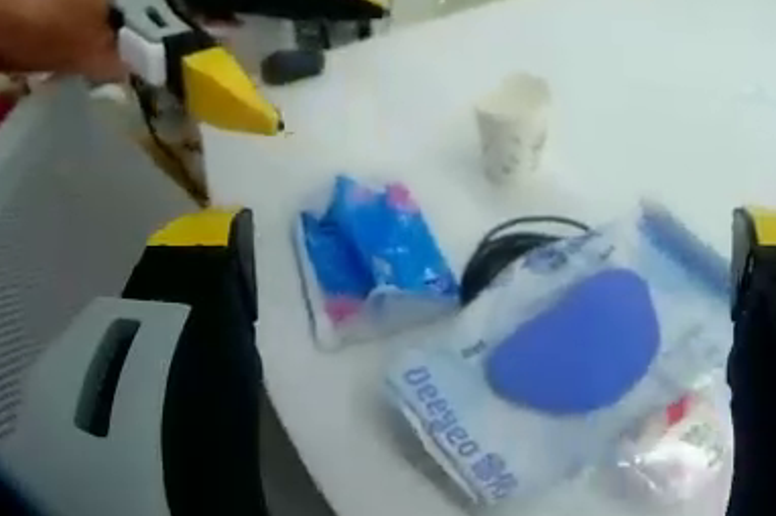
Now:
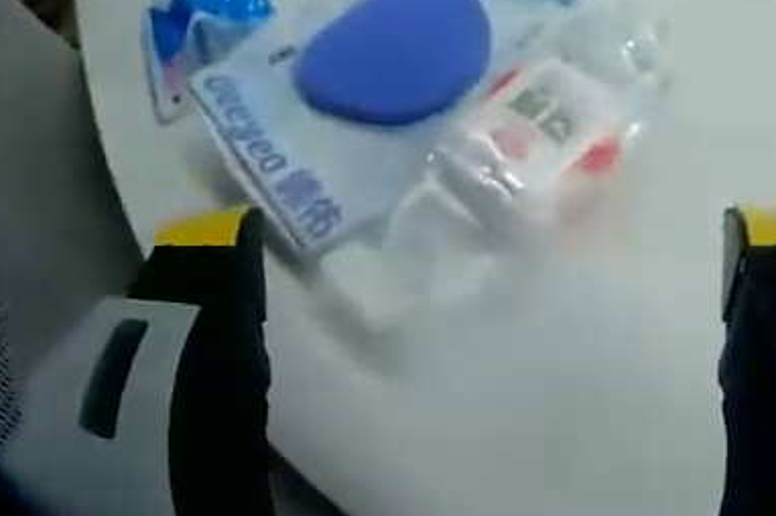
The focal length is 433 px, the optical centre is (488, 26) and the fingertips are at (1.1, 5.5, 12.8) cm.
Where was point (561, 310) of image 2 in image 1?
out of view
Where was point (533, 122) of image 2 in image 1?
[696, 451]
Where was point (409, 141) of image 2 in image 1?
[579, 426]
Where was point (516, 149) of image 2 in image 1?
[680, 472]
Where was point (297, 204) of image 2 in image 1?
[486, 478]
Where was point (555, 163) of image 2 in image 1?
[704, 474]
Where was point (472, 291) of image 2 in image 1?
out of view
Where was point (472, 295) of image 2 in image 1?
out of view
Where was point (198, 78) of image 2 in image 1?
[396, 371]
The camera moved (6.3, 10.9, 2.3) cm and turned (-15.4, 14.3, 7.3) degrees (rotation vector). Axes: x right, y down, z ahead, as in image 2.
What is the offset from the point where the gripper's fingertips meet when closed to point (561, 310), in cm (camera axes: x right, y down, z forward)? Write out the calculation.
In image 1: out of view, so can't triangulate
Depth by eye ≈ 13.2 cm
Right of the camera ≈ 2.7 cm
Down from the camera ≈ 10.4 cm
From the fingertips = (right, down, depth) − fingertips = (2.7, 10.4, 13.2) − (1.1, 5.5, 12.8) = (1.6, 4.9, 0.4) cm
Would closing now pinch that exact spot? no
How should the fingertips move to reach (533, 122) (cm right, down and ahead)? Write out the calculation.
In image 1: (696, 451)
Lens distortion: too large to triangulate
Depth by eye ≈ 14.3 cm
Right of the camera = (x − centre x) × depth ÷ focal length = (533 − 488) × 14.3 ÷ 433 = 1.5 cm
Down from the camera = (y − centre y) × depth ÷ focal length = (122 − 26) × 14.3 ÷ 433 = 3.2 cm
From the fingertips = (right, down, depth) − fingertips = (1.5, 3.2, 14.3) − (1.1, 5.5, 12.8) = (0.4, -2.3, 1.5) cm
Would closing now pinch that exact spot? no
